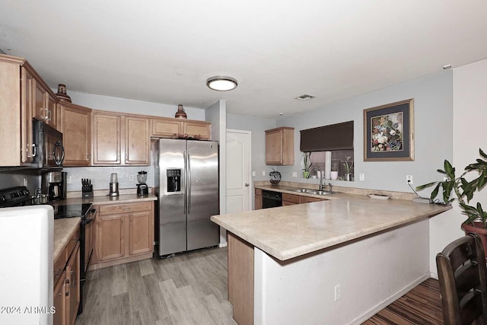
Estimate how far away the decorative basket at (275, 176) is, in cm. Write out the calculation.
Endpoints: (274, 168), (274, 184)
Real span: about 36.7 cm
Apparent span = 184 - 168 = 16 px
Focal length: about 220 px
Depth = focal length * real span / apparent span = 220 * 36.7 / 16 = 504.6 cm
